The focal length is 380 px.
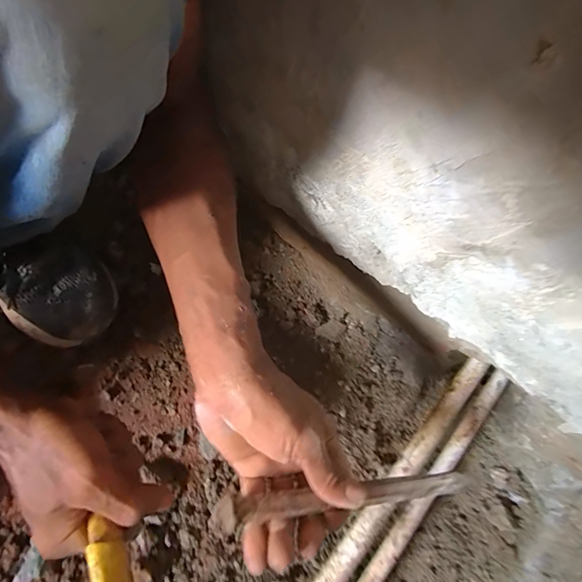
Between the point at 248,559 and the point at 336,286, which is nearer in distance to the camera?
the point at 248,559

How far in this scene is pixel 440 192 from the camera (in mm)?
267

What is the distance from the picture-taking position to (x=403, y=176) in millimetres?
282

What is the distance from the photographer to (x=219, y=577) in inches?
14.57

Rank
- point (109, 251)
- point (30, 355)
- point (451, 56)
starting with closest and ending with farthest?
point (451, 56) → point (30, 355) → point (109, 251)

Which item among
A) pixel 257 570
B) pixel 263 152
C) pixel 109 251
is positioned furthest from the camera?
pixel 109 251

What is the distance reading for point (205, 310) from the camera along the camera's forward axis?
0.279 metres

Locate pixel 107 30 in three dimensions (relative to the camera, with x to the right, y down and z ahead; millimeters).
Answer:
(-67, -95, 139)

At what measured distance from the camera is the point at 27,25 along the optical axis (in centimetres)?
12.7

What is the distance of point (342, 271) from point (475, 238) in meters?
0.213

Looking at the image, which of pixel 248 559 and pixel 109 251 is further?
pixel 109 251

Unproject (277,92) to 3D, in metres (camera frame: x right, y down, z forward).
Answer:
(-0.011, -0.163, 0.315)

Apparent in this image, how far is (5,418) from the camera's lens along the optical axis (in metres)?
0.254

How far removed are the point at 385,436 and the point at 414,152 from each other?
0.343 meters

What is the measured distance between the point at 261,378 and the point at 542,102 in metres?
0.218

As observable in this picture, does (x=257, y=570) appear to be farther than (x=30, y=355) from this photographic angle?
No

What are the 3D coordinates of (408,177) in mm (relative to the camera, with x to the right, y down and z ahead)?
(85, -83, 279)

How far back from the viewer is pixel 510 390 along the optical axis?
45.7 centimetres

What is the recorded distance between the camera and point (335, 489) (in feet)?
0.861

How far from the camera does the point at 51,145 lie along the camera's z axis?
0.181 metres

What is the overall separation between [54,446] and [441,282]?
12.40 inches

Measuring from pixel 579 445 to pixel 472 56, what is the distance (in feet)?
1.219

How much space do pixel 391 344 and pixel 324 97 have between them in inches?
12.19
